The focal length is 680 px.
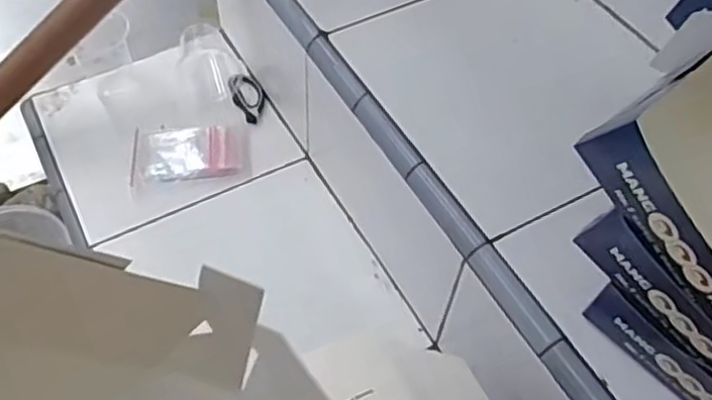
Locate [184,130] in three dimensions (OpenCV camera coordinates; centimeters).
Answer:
(-22.5, -9.1, 88.6)

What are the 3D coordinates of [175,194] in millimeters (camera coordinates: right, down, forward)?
(-226, -7, 844)

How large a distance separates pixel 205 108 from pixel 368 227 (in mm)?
295

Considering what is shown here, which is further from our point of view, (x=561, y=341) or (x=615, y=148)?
(x=561, y=341)

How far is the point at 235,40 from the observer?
0.988 metres

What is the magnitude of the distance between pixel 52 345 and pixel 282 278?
490 millimetres

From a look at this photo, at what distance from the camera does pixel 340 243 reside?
812 millimetres

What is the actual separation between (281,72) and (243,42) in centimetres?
7.4

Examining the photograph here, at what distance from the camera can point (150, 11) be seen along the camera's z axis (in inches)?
46.88

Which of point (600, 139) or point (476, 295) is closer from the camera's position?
point (600, 139)

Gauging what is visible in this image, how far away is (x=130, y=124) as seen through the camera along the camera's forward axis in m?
0.917

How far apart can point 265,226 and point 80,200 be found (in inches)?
9.45

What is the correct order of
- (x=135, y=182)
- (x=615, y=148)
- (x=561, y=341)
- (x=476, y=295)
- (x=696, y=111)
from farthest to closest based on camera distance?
(x=135, y=182)
(x=476, y=295)
(x=561, y=341)
(x=696, y=111)
(x=615, y=148)

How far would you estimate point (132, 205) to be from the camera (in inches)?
33.15

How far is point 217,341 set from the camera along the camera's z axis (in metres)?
0.355

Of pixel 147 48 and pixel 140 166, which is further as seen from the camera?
pixel 147 48

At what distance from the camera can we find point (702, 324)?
1.434 ft

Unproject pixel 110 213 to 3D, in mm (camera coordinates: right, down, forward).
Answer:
(-305, 17, 834)

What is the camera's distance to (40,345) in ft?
0.991

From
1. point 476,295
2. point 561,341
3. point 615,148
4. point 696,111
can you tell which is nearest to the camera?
point 615,148

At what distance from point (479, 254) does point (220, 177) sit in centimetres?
39.5

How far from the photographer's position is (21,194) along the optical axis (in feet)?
3.239

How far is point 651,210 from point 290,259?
0.465 m
